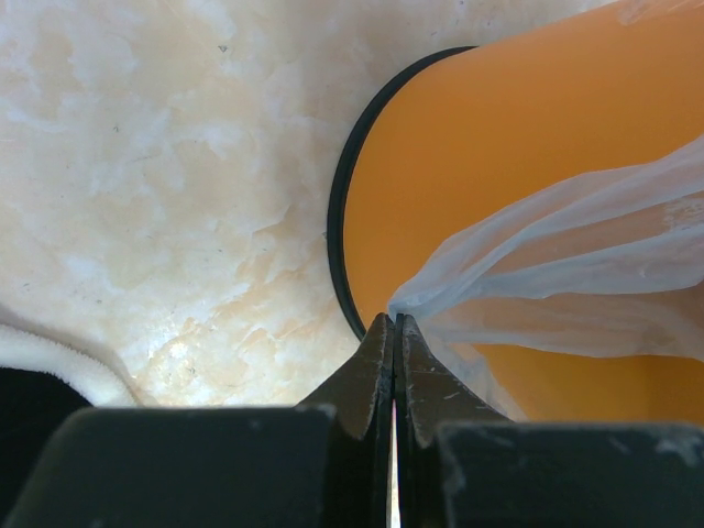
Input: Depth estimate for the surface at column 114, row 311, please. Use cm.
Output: About 23.8 cm from the camera.
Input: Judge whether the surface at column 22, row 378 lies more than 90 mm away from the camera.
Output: yes
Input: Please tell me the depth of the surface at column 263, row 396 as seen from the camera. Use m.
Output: Roughly 0.277 m from the viewpoint.
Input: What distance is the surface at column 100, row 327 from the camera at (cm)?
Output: Its depth is about 23.6 cm.
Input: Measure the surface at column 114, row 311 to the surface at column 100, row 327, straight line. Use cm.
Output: About 0.9 cm, straight-line.
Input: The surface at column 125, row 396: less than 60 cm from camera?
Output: yes
